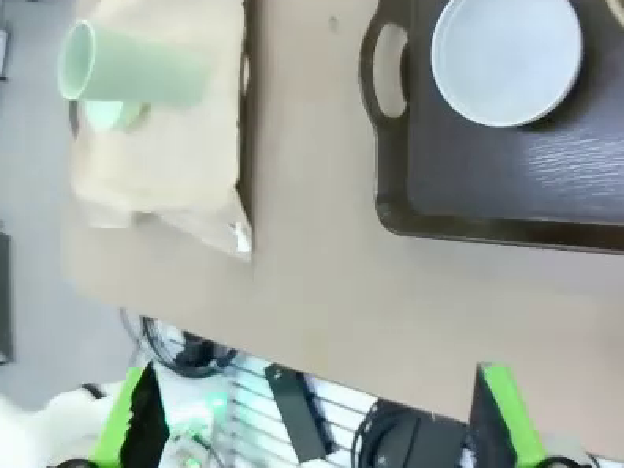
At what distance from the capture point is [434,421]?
0.628m

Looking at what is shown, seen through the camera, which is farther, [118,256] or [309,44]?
[118,256]

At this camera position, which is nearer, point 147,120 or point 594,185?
point 594,185

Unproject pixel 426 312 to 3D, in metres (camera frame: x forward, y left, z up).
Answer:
(0.487, -0.099, -0.069)

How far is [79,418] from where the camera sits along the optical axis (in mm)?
749

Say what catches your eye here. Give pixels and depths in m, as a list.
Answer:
- tray (620,178): 0.370 m

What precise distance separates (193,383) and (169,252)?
11.01 inches

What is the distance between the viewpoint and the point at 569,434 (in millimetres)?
404

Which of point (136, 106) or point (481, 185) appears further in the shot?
point (136, 106)

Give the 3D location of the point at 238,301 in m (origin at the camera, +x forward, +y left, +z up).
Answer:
(0.642, 0.083, -0.077)

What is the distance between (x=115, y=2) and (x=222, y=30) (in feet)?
0.917

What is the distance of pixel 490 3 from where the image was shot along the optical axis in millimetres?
389

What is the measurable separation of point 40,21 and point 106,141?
286.5cm

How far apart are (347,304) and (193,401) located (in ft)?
1.493

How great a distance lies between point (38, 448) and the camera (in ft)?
2.137

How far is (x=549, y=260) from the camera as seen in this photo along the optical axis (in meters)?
0.413

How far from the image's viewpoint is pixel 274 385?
2.586ft

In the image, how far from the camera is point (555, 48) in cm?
37.4
